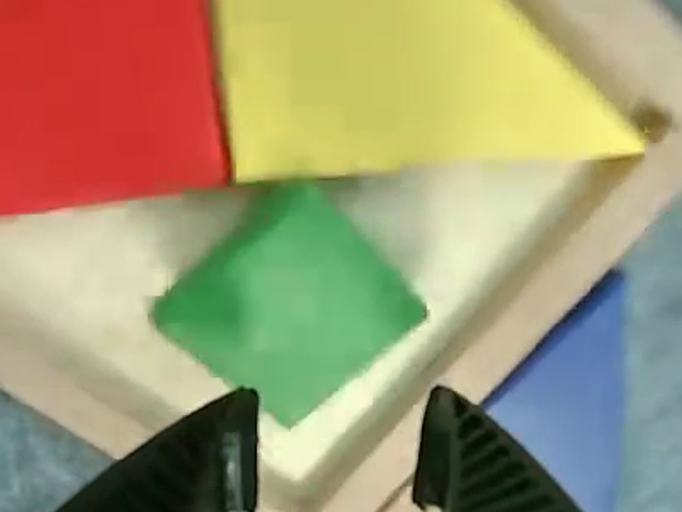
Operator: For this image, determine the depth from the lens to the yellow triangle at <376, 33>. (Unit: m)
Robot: approximately 0.121 m
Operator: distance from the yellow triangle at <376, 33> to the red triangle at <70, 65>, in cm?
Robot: approximately 4.8 cm
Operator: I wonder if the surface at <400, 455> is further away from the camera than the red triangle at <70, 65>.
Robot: yes
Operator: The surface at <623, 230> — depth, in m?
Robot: approximately 0.134 m
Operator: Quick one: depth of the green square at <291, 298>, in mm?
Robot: approximately 132 mm
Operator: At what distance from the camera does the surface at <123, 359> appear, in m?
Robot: approximately 0.147 m
